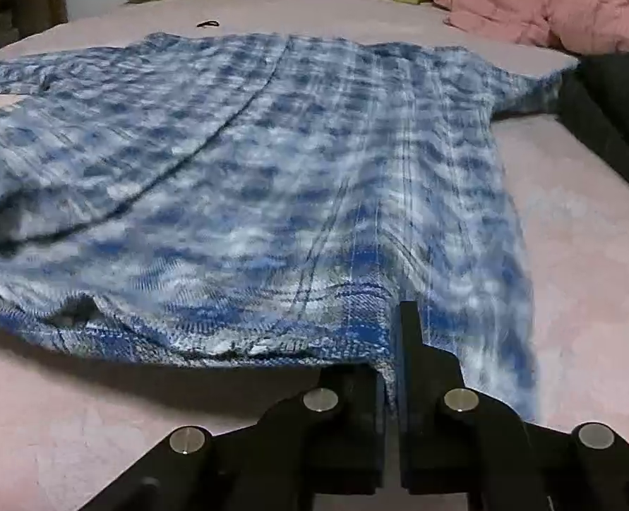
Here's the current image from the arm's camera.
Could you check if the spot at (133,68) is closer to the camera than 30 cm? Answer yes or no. no
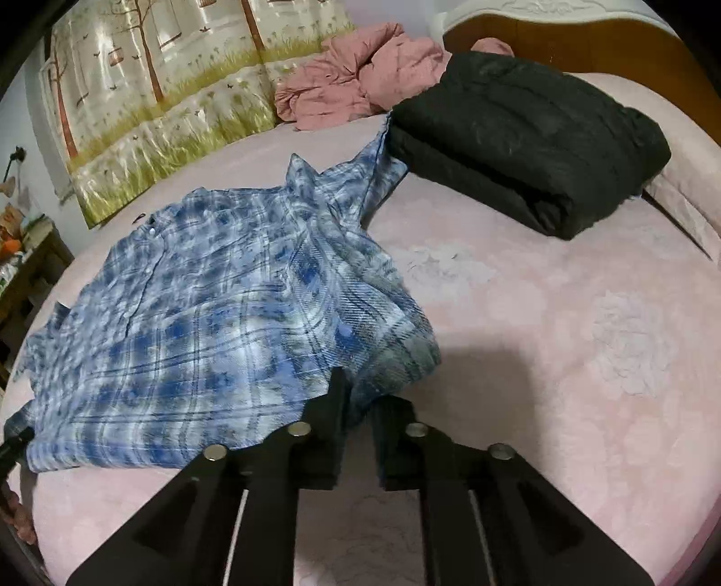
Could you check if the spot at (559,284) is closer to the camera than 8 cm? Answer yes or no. no
